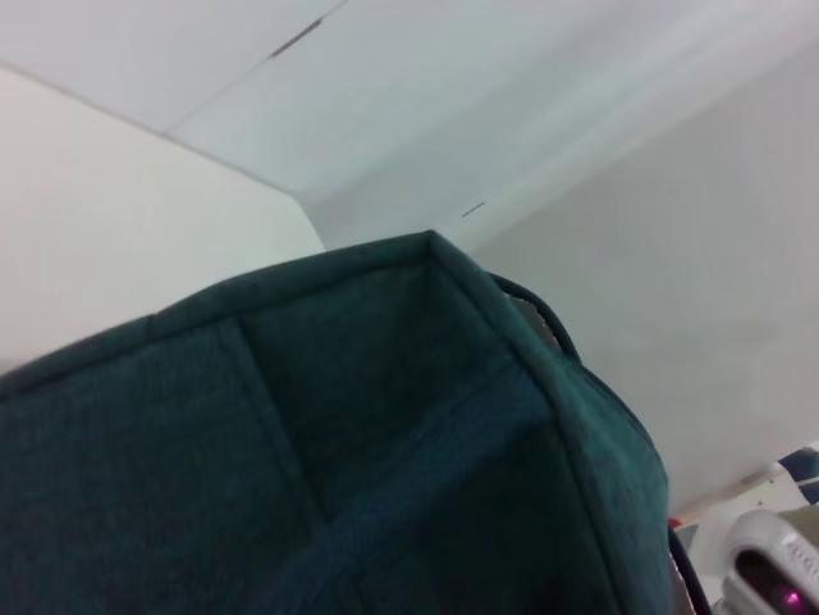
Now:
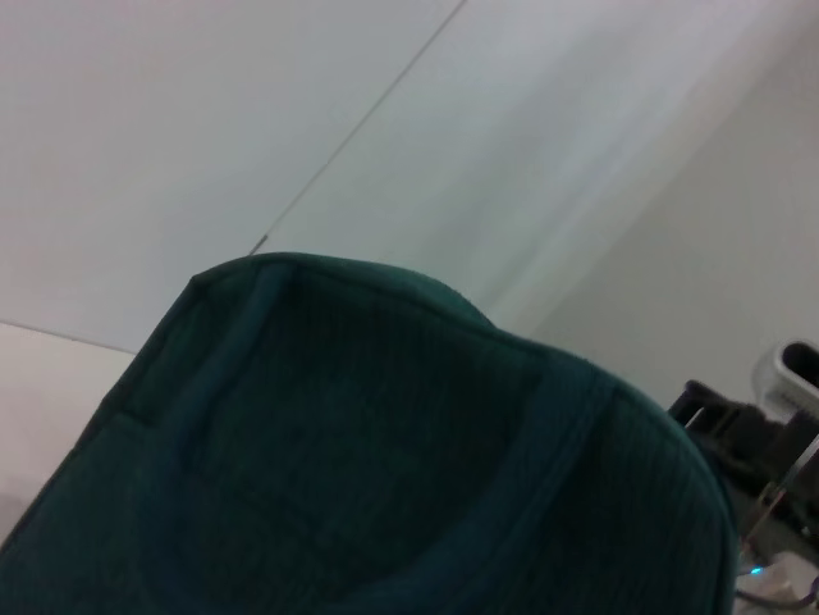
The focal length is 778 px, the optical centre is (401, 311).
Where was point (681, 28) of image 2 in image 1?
out of view
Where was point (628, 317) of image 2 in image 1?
[672, 202]
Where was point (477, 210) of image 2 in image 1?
[566, 50]
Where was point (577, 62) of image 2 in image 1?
out of view
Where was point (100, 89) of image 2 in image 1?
out of view
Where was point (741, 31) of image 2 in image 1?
out of view
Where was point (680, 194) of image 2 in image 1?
[777, 84]
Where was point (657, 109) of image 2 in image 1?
out of view
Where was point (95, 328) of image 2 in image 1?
[78, 82]
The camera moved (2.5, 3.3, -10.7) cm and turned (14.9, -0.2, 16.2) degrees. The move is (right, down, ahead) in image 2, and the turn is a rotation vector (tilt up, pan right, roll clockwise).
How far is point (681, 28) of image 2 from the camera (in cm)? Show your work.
Match in image 1: out of view, so can't triangulate
Depth ≈ 105.8 cm
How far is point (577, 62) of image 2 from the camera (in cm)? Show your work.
Match in image 1: out of view, so can't triangulate
Depth ≈ 88.7 cm
